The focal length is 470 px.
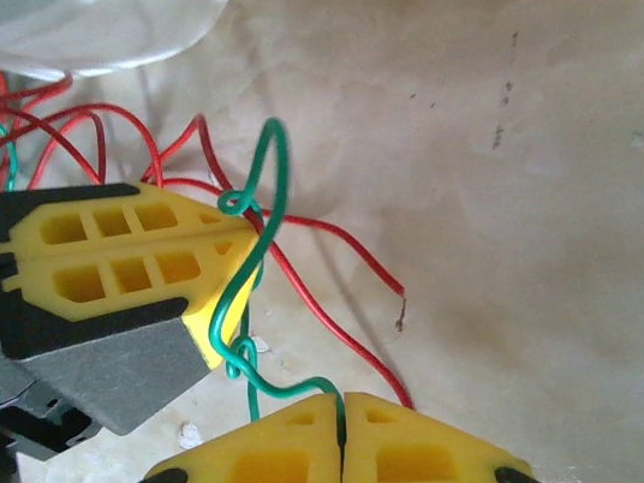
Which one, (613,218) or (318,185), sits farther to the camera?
(318,185)

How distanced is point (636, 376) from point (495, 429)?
0.148ft

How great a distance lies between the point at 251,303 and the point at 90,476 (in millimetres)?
133

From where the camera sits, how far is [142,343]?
111 mm

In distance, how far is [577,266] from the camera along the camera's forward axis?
143mm

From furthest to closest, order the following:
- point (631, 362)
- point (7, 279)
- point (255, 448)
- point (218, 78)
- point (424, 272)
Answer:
point (218, 78) > point (424, 272) > point (631, 362) > point (7, 279) > point (255, 448)

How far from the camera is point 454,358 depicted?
159 millimetres

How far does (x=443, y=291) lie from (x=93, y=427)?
11.7 cm

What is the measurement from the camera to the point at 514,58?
0.15 m

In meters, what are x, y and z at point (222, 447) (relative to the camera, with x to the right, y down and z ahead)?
(-0.015, 0.030, 0.070)

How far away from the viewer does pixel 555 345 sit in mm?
145

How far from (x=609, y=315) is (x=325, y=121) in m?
0.12

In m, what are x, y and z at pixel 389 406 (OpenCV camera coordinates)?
(0.012, 0.029, 0.083)

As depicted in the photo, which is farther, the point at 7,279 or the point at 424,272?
the point at 424,272

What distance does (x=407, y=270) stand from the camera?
16.7 centimetres

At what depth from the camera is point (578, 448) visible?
0.14 meters

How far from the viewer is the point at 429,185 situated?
16.3 cm

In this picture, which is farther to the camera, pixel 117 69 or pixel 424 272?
pixel 117 69

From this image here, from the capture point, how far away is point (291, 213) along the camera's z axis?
0.19 metres

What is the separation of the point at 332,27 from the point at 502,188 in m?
0.09

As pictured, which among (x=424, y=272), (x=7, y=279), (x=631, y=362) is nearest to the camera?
(x=7, y=279)

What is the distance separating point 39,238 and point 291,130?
3.99 inches

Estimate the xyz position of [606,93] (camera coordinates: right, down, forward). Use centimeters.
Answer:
(8.6, -4.5, 14.0)
